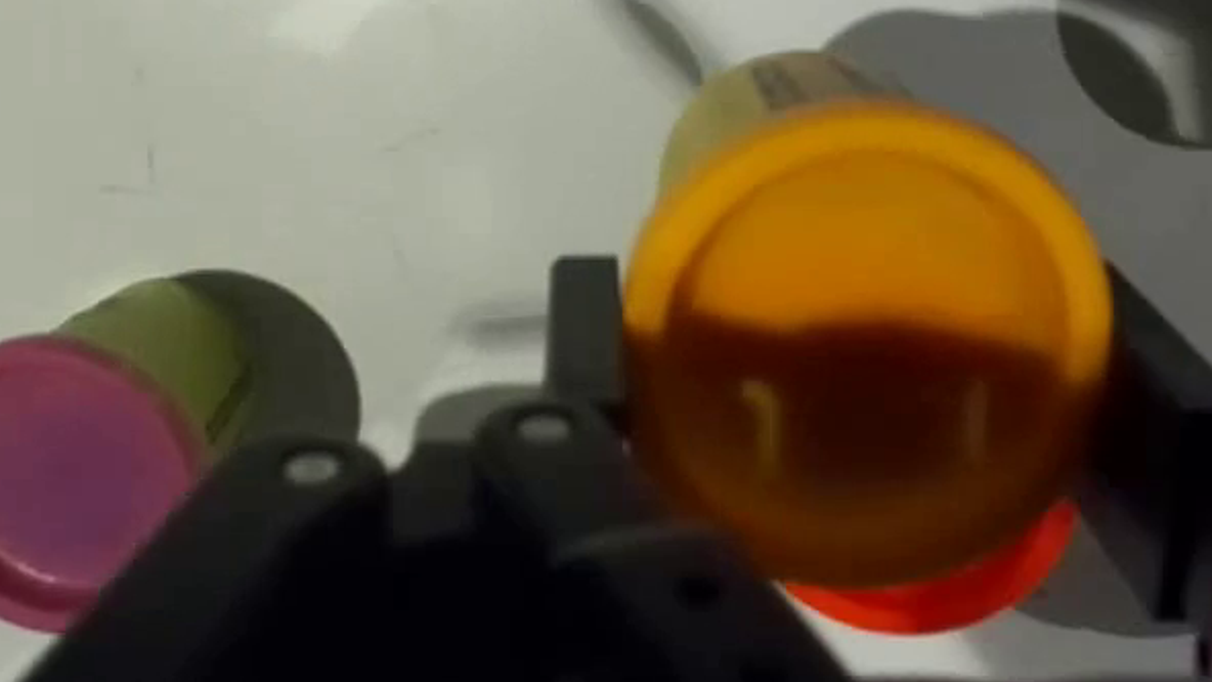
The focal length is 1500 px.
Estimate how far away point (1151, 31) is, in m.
0.259
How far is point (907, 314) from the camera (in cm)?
15.0
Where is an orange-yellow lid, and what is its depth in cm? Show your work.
Pixel: (860, 295)
Edge pixels: (625, 344), (1108, 344)
Apparent size = 1108 - 625 = 483 px
Actual size ≈ 4.7 cm
Distance from the camera = focal length × actual size / apparent size = 1500 × 4.7 / 483 = 14.6 cm
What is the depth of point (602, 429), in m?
0.125
